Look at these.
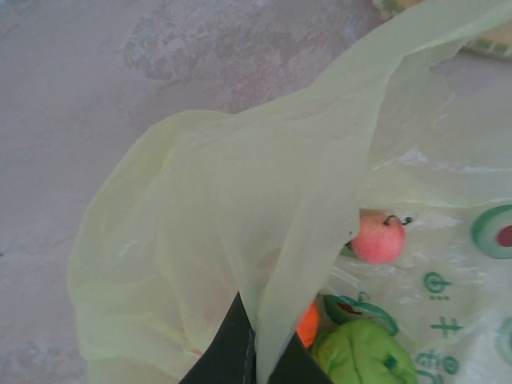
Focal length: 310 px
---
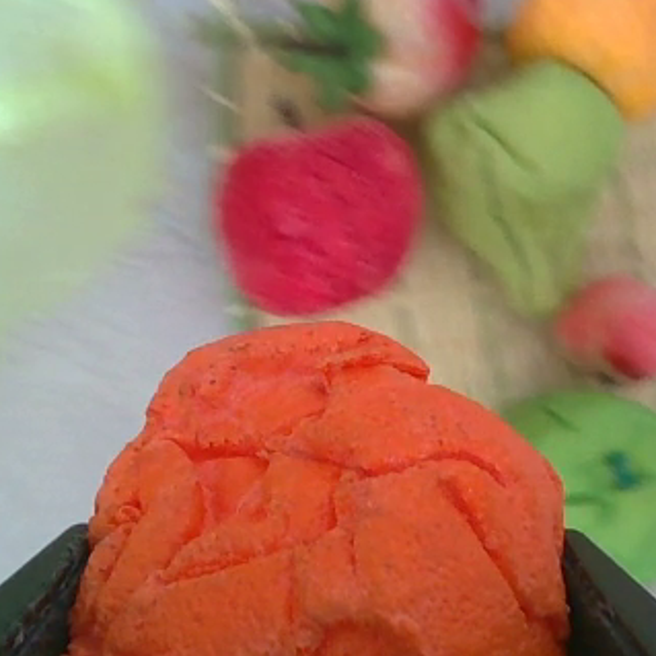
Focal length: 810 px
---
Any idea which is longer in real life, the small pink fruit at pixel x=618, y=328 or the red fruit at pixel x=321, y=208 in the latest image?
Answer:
red fruit
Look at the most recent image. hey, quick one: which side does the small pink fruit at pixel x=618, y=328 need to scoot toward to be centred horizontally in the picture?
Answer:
left
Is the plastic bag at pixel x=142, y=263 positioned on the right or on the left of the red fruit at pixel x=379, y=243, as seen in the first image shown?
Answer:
left
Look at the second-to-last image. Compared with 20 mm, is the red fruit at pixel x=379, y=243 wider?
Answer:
Yes.
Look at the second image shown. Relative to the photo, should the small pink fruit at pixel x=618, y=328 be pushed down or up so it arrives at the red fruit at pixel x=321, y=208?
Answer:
up
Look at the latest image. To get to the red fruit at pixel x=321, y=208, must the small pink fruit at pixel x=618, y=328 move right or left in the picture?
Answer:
left
